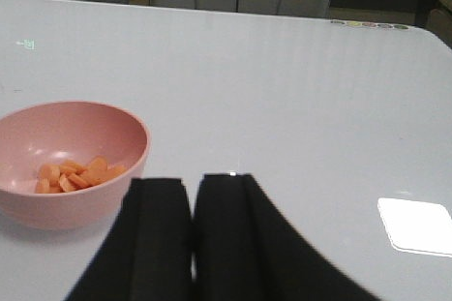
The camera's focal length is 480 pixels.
To center on the bowl at (x=59, y=161), the arm must translate left.
Measured along the approach axis, the fingertips are short of the bowl at (x=59, y=161) by 26.7 cm.
